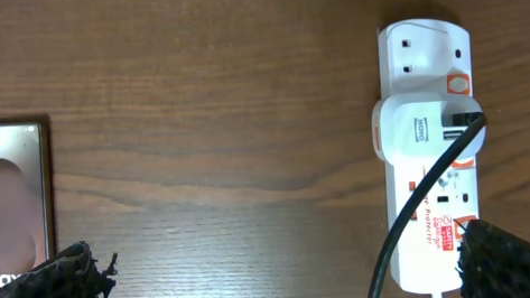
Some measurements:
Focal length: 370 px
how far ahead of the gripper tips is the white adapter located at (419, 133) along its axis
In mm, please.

141 mm.

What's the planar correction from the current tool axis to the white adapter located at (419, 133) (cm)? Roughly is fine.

10 cm right, 3 cm down.

